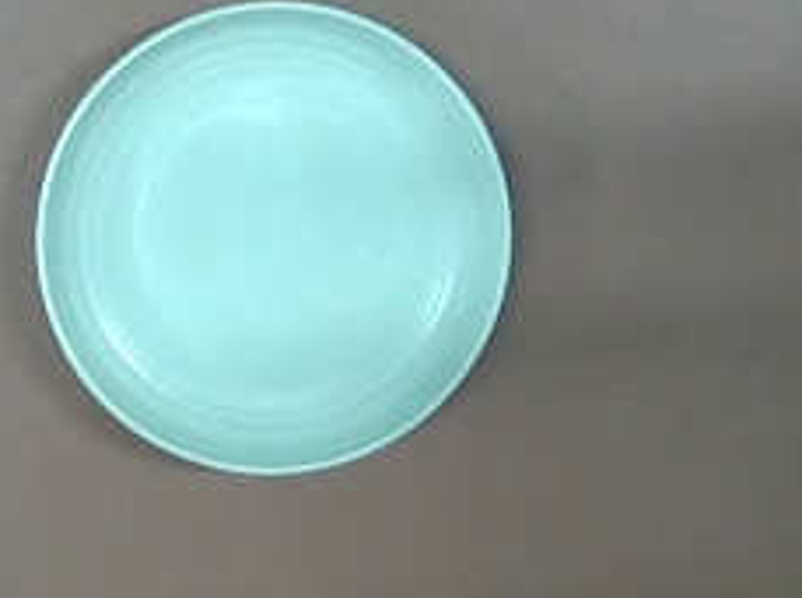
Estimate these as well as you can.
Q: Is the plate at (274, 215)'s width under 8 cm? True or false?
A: false
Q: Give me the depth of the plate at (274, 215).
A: 0.540 m
